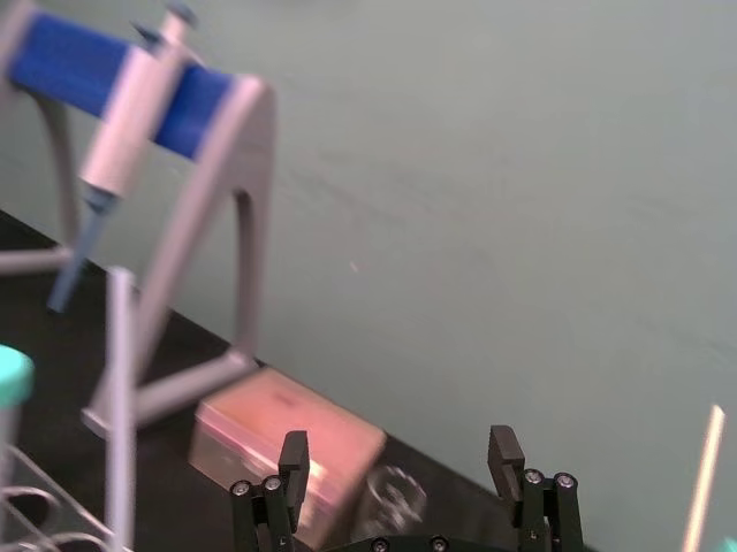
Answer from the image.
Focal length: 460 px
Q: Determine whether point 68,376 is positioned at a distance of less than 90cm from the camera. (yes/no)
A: yes
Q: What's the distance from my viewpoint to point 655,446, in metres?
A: 0.596m
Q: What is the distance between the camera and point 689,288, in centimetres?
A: 55.6cm
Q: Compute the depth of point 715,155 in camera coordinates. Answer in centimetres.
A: 52.8cm
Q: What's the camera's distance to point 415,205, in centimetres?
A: 67.8cm
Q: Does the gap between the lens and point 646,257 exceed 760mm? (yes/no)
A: no
